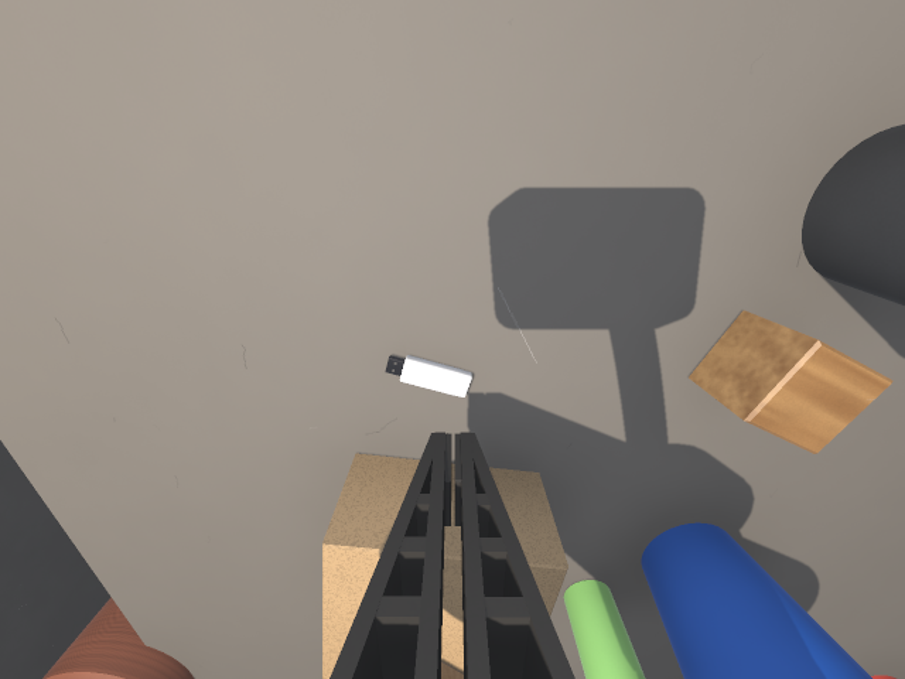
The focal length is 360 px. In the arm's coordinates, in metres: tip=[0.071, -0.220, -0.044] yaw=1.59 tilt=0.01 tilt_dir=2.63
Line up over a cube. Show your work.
Cube: pixel (786, 381)
Spot straight below the gripper: (452, 392)
Gap right in the image ≈ 0.114 m
Gap up in the image ≈ 0.021 m
Image right, in the arm's axes = (cos(yaw), sin(yaw)) = (cos(1.59), sin(1.59)) = (-0.019, 1.000)
Image up, in the arm's axes = (-sin(yaw), cos(yaw)) = (-1.000, -0.019)
Move = gap right × image right + gap up × image up = 0.114 × (-0.019, 1.000) + 0.021 × (-1.000, -0.019) = (-0.023, 0.114) m
Goal = tip + move = (0.071, -0.220) + (-0.023, 0.114) = (0.048, -0.106) m
Distance to move = √((-0.023)² + 0.114²) = 0.116 m
Lined up already (within 0.02 m)? 0.116 ≥ 0.02, so no
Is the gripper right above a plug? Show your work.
Plug: pixel (430, 375)
Spot straight below the gripper: (452, 392)
Gap right in the image ≈ -0.009 m
Gap up in the image ≈ 0.008 m
Image right, in the arm's axes = (cos(yaw), sin(yaw)) = (cos(1.59), sin(1.59)) = (-0.019, 1.000)
Image up, in the arm's axes = (-sin(yaw), cos(yaw)) = (-1.000, -0.019)
Move = gap right × image right + gap up × image up = -0.009 × (-0.019, 1.000) + 0.008 × (-1.000, -0.019) = (-0.008, -0.009) m
Goal = tip + move = (0.071, -0.220) + (-0.008, -0.009) = (0.063, -0.229) m
Distance to move = √((-0.008)² + (-0.009)²) = 0.012 m
Lined up (within 0.02 m)? 0.012 < 0.02, so yes
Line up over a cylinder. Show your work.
Cylinder: pixel (600, 633)
Spot straight below the gripper: (452, 392)
Gap right in the image ≈ 0.077 m
Gap up in the image ≈ -0.129 m
Image right, in the arm's axes = (cos(yaw), sin(yaw)) = (cos(1.59), sin(1.59)) = (-0.019, 1.000)
Image up, in the arm's axes = (-sin(yaw), cos(yaw)) = (-1.000, -0.019)
Move = gap right × image right + gap up × image up = 0.077 × (-0.019, 1.000) + (-0.129) × (-1.000, -0.019) = (0.128, 0.079) m
Goal = tip + move = (0.071, -0.220) + (0.128, 0.079) = (0.199, -0.141) m
Distance to move = √(0.128² + 0.079²) = 0.150 m
Lined up already (within 0.02 m)? 0.150 ≥ 0.02, so no
